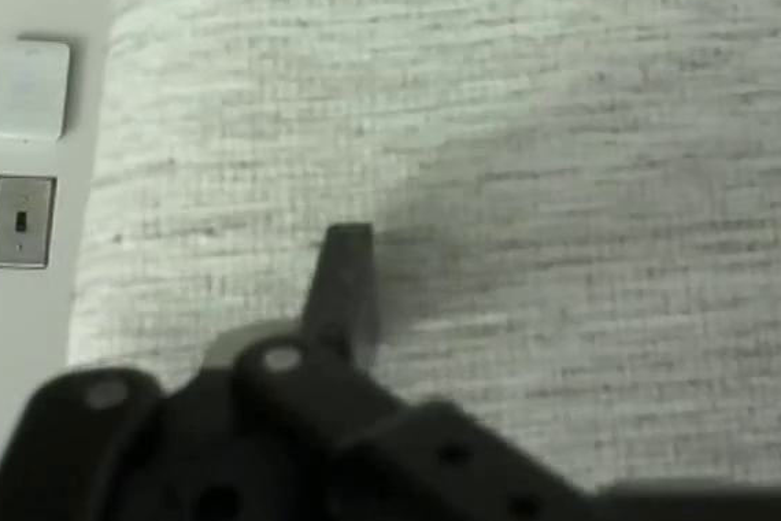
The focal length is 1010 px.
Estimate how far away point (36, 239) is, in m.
1.243
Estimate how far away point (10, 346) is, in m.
1.204
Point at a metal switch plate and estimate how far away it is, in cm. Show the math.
Pixel: (23, 198)
Opposite edges: (16, 267), (26, 177)
Span in pixels = sqrt((26 - 16)^2 + (267 - 177)^2) = 91 px
Real span ≈ 11.2 cm
Distance = focal length * real span / span in pixels = 1010 * 11.2 / 91 = 124.3 cm
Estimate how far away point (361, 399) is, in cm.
10.7
